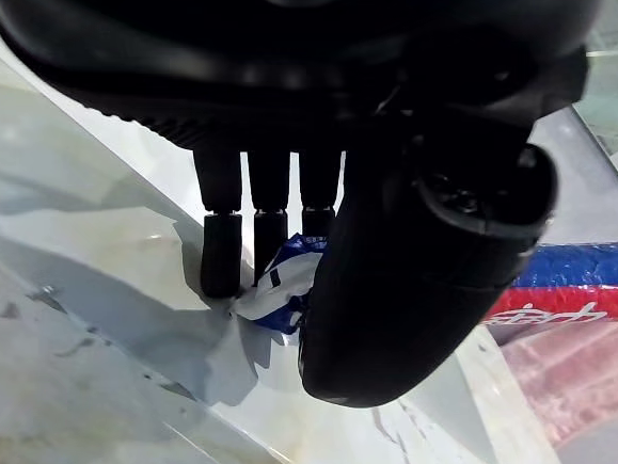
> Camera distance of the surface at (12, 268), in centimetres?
Close to 11.3 centimetres.
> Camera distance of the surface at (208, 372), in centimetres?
Close to 13.4 centimetres.
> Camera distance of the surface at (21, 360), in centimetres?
Close to 9.8 centimetres.
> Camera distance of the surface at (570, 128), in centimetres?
Close to 55.0 centimetres.
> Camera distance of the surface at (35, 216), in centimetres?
Close to 13.2 centimetres.
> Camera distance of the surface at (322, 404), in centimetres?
Close to 16.6 centimetres.
